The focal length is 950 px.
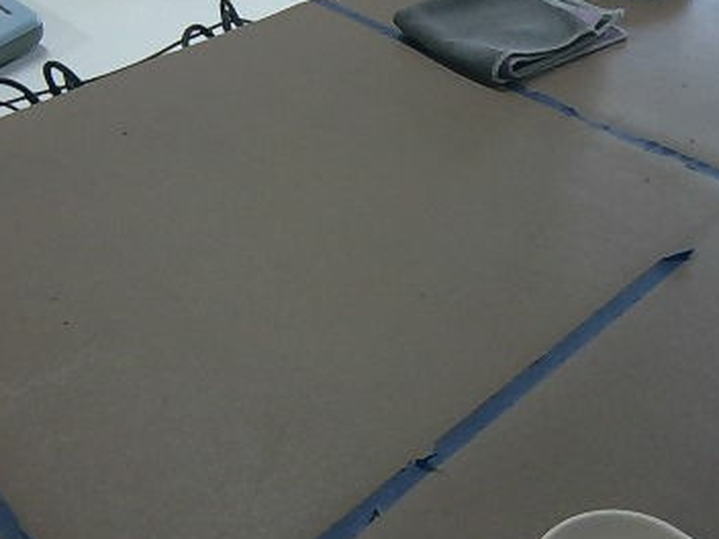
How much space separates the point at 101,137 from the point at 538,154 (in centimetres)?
27.1

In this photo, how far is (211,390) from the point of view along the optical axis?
16.93 inches

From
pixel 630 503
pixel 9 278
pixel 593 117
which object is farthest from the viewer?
pixel 593 117

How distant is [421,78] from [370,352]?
10.65 inches

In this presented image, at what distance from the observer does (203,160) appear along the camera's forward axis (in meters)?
0.582

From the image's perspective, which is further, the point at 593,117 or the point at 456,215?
the point at 593,117

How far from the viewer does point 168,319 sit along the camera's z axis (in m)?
0.471

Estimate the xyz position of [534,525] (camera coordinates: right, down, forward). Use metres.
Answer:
(0.066, 0.097, 0.360)

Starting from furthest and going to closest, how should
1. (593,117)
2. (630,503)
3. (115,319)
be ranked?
(593,117), (115,319), (630,503)

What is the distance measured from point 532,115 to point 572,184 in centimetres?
8.3

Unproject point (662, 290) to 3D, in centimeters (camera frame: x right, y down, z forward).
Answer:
(15.0, 1.1, 45.8)

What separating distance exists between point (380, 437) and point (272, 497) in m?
0.050

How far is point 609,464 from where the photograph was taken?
0.379m

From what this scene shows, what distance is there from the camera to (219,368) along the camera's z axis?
17.37 inches

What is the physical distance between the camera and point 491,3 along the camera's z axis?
2.292 ft

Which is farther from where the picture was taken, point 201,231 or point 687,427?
point 201,231

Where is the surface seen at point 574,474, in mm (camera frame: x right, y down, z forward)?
(86, 82, 376)

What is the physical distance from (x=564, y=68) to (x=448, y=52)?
8.2 cm

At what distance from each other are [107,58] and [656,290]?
2.078 feet

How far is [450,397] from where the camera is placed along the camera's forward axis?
41.5 cm

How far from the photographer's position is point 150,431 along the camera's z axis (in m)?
0.415

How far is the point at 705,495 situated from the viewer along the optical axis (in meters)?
0.363
